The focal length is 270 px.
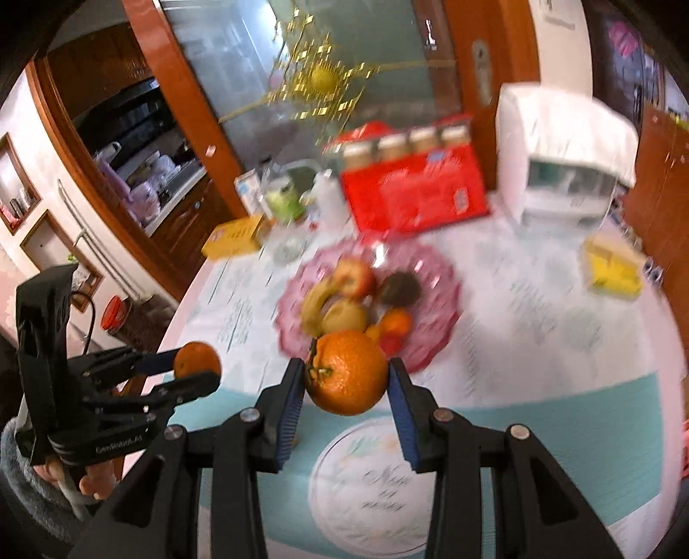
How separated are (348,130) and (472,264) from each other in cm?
41.8

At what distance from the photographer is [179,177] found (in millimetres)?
1320

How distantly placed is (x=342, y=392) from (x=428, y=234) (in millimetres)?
477

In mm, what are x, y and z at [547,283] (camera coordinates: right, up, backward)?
(359, 22, -368)

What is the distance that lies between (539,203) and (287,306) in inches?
19.05

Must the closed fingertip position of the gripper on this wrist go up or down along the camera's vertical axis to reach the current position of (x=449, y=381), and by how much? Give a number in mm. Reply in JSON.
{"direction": "down", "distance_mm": 83}

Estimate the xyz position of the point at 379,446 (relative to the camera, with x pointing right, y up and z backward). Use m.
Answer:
(0.045, -0.199, -0.306)

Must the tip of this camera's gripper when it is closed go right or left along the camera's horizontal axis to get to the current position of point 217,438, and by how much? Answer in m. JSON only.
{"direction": "left", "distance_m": 0.039}

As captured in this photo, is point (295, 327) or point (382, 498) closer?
point (382, 498)

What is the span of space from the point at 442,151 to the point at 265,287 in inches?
17.86

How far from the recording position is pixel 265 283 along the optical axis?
21.93 inches

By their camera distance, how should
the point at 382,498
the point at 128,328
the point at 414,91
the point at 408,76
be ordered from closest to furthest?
the point at 382,498 < the point at 408,76 < the point at 414,91 < the point at 128,328

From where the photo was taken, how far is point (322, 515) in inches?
10.15

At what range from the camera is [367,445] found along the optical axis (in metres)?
0.310

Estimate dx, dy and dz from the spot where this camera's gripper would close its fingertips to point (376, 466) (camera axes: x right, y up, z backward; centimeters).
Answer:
(3.9, -18.6, -15.9)

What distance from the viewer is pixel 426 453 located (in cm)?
6.5

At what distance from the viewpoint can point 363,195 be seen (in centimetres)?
46.0

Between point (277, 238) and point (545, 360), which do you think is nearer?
point (545, 360)

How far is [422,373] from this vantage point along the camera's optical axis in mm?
352

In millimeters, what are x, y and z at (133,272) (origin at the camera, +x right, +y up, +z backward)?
(-1244, 138, -1173)

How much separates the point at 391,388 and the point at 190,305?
64.4 cm

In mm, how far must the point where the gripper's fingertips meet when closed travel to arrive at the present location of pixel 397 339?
232

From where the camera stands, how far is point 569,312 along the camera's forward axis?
0.322 meters

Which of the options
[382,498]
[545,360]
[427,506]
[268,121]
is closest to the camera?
[427,506]

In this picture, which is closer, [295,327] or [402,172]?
[295,327]

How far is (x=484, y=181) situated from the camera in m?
0.540

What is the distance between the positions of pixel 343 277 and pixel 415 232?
20.6cm
